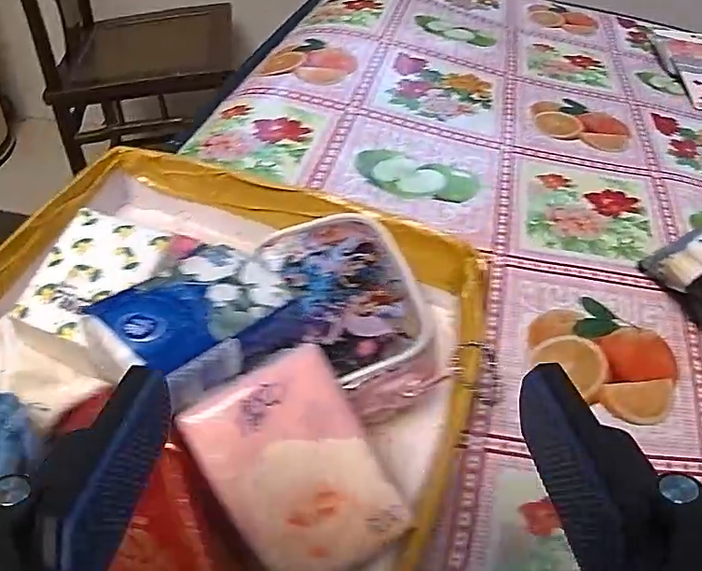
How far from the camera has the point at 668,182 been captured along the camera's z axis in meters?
0.389

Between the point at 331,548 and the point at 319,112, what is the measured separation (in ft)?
1.067

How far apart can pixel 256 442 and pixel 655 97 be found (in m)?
0.505

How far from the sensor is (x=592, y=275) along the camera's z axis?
32.4cm

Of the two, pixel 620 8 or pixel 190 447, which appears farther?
pixel 620 8

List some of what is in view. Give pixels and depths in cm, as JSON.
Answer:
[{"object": "blue tissue pack", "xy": [149, 327], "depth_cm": 20.0}, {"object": "pink tissue pack", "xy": [308, 467], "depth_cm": 18.5}, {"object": "yellow box", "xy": [471, 285], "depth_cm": 26.1}, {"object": "wooden chair", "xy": [130, 57], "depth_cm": 112.7}, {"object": "cartoon pouch", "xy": [354, 299], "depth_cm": 24.5}, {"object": "table", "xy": [606, 206], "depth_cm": 36.8}]

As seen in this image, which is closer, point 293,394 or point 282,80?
point 293,394

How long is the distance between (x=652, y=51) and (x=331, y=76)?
1.309 ft

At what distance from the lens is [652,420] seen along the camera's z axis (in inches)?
10.07

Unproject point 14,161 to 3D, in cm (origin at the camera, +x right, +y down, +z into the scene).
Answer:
(-114.5, -39.2, 168.3)

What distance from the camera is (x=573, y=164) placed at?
1.320 ft

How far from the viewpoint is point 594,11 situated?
2.040ft

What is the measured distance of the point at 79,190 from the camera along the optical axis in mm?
297

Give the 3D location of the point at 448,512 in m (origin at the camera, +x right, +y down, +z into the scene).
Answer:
(0.041, 0.096, 0.228)

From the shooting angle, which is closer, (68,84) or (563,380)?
(563,380)

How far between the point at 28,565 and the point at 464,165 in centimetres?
37.6

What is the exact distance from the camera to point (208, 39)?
46.48 inches

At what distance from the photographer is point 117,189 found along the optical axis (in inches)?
12.73
